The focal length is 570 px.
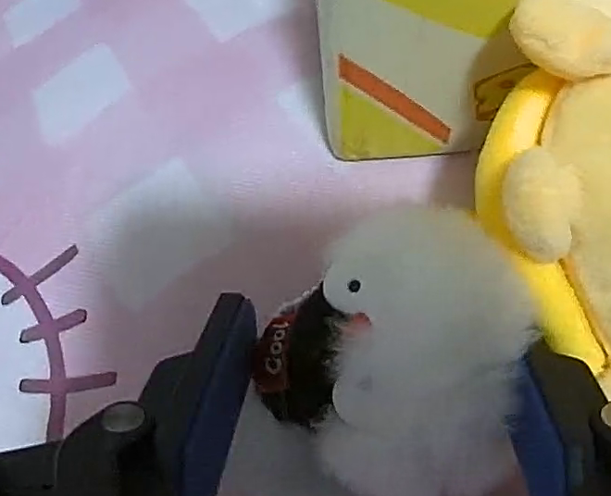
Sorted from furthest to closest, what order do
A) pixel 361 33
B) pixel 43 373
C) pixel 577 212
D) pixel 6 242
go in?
pixel 6 242, pixel 43 373, pixel 361 33, pixel 577 212

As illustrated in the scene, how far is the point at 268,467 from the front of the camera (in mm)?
128

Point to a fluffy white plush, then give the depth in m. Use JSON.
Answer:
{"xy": [427, 373], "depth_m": 0.081}

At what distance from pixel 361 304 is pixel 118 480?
0.146ft

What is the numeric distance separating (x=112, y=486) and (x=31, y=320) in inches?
3.98

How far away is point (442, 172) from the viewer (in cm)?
15.6

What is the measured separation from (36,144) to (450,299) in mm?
156

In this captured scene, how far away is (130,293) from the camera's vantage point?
0.493 ft

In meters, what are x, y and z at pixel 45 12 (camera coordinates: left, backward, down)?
(0.117, -0.217, -0.098)

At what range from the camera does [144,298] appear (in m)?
0.15

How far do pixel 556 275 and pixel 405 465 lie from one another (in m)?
0.04

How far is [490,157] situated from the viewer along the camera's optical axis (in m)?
0.11

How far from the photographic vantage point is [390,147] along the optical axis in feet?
0.50

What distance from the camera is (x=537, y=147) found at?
0.10 meters

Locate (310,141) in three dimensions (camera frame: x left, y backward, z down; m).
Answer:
(-0.001, -0.164, -0.031)

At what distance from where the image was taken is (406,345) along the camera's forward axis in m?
0.08

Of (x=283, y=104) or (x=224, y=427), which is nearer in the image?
(x=224, y=427)

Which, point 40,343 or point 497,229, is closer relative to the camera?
point 497,229
